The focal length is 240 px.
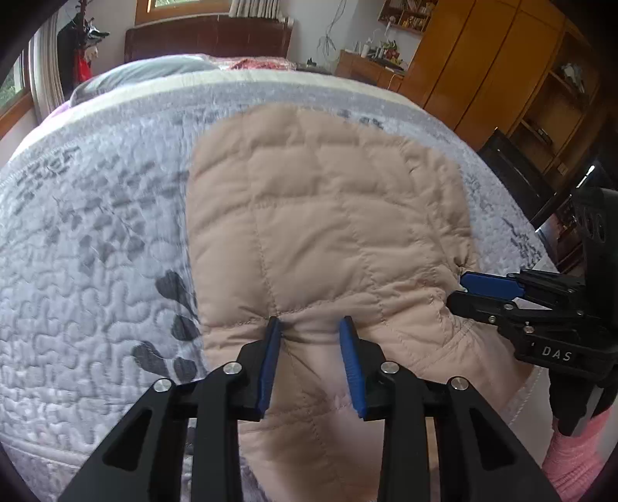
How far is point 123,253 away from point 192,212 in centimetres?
8.8

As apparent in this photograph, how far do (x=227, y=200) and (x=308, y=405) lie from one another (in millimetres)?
128

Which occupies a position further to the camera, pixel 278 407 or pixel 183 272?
pixel 183 272

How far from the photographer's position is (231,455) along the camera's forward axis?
43 mm

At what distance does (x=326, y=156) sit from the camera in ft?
0.533

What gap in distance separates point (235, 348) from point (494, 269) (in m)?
0.372

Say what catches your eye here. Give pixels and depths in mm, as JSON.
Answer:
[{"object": "folded beige quilted puffer jacket", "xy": [328, 216], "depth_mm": 140}]

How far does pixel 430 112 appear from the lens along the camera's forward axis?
4.829ft

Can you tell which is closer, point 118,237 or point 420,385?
point 420,385

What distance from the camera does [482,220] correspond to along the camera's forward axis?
1.138ft

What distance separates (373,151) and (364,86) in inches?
28.03

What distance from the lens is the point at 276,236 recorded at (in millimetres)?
132

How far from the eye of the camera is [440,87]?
127.0 centimetres

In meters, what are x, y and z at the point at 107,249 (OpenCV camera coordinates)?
(-0.186, -0.013, 0.162)

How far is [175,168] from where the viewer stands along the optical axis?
0.770ft

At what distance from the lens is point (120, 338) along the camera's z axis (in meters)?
0.132

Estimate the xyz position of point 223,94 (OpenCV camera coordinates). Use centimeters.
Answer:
(-17.3, -34.6, 37.3)

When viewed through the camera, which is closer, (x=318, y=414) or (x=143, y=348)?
(x=318, y=414)
